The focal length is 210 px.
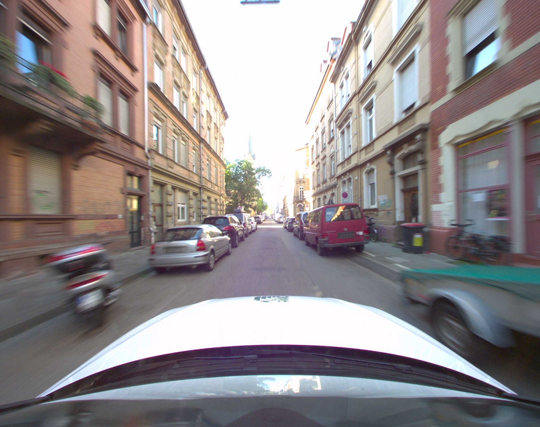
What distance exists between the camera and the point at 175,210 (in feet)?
47.8

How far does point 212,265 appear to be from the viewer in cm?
616

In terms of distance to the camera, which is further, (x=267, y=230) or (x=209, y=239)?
(x=267, y=230)

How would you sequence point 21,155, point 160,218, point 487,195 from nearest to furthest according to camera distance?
point 21,155 < point 487,195 < point 160,218

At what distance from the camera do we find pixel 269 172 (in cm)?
4109

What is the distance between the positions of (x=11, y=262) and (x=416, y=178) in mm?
12948

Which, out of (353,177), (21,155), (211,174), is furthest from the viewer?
(211,174)

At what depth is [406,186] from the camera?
31.7 ft

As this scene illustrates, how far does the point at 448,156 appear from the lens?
276 inches

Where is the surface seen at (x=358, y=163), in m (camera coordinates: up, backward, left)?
(3.06, -13.44, -5.54)

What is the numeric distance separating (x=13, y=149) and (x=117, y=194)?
367 cm

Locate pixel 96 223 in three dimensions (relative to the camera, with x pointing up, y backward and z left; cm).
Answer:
(-37, -759, 622)

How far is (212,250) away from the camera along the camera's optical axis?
6.57m

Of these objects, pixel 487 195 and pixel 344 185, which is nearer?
pixel 487 195

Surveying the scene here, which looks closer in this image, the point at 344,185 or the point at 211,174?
the point at 344,185

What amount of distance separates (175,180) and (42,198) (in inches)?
326

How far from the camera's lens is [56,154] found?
636cm

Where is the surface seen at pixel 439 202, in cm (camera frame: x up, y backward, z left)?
(36, -730, -576)

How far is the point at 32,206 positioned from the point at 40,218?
0.37 meters

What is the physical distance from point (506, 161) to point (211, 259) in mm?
7971

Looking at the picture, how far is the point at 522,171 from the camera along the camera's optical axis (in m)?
5.15

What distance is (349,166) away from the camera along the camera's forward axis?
1479cm

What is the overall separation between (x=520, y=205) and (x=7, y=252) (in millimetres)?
12166
